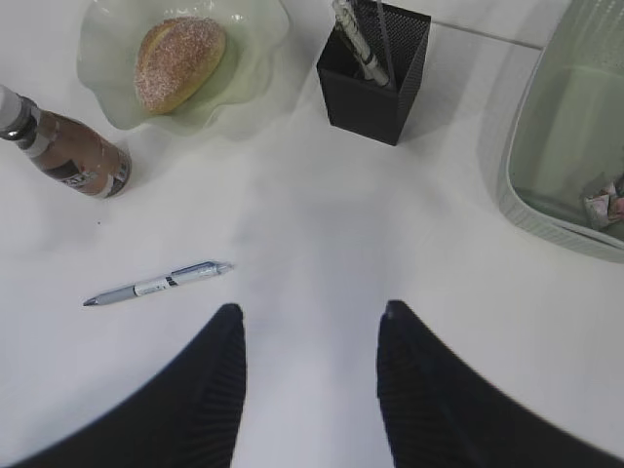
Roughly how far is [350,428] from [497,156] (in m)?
0.28

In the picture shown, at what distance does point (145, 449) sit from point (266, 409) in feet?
1.30

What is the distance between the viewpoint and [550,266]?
425 mm

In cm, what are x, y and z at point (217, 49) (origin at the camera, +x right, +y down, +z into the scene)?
(-10.0, -17.2, 49.7)

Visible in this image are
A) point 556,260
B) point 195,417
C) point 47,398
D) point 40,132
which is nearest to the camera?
point 195,417

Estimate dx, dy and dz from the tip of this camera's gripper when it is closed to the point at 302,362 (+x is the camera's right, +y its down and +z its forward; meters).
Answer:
(-0.010, 0.109, 0.316)

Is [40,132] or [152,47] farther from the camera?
[152,47]

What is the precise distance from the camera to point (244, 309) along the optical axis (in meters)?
0.46

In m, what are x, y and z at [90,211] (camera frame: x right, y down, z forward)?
(-0.237, -0.004, 0.509)

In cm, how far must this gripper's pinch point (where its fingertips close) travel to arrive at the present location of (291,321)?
33.6

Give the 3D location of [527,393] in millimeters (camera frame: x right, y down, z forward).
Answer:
(178, 149, 403)

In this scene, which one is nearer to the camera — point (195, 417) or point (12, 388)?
point (195, 417)

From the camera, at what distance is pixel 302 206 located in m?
0.47

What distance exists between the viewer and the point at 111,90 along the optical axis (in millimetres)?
495

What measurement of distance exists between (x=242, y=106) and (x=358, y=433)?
0.34 metres

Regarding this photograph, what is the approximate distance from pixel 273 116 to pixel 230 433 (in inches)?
16.96

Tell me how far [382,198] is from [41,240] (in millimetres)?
360

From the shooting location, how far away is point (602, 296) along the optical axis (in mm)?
413

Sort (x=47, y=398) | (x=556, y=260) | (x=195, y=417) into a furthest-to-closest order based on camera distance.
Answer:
(x=47, y=398) → (x=556, y=260) → (x=195, y=417)

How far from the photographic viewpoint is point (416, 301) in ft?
1.43

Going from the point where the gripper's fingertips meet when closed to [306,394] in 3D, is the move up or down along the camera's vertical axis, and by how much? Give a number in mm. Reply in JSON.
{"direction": "down", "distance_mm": 135}

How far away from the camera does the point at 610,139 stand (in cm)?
44.5

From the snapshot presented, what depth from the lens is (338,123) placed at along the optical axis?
1.577ft

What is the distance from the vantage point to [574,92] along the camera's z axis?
462mm

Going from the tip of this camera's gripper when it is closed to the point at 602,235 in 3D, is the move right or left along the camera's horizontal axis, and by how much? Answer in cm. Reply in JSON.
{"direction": "right", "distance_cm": 20.0}

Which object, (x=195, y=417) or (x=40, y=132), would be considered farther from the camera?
(x=40, y=132)

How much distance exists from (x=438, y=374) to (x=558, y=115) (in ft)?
1.47
